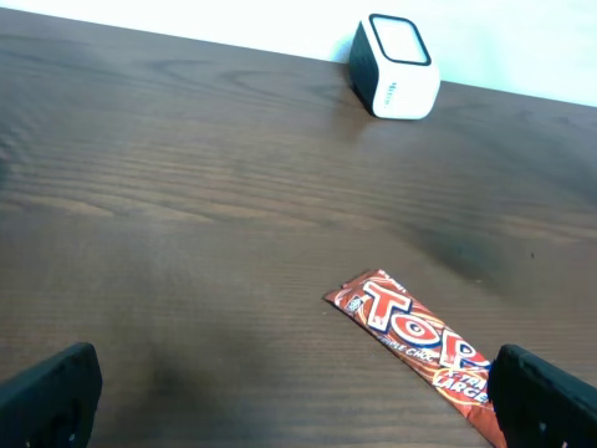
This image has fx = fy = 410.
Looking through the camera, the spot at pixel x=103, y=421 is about 0.20 m away.
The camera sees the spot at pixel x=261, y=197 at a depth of 0.35 m.
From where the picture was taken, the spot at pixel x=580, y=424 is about 0.06 m away.
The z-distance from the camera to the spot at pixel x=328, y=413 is 0.23 m.
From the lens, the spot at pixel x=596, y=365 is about 0.30 m away.
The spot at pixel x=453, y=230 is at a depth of 0.38 m.
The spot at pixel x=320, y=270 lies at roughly 0.31 m from the camera.
